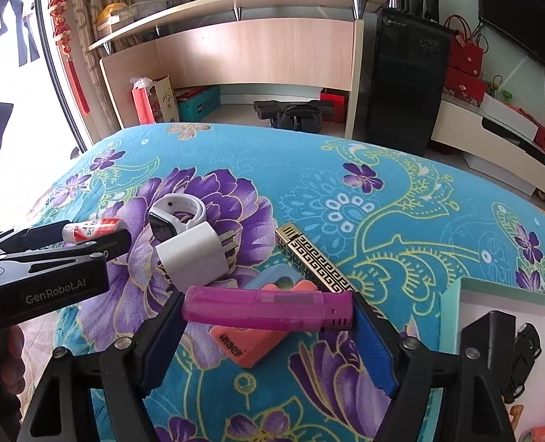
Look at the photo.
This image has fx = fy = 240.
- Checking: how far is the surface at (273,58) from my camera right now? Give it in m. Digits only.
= 1.070
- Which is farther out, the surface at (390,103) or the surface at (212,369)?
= surface at (390,103)
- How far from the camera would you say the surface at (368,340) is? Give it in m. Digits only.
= 0.077
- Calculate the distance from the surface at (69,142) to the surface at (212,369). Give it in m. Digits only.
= 1.757
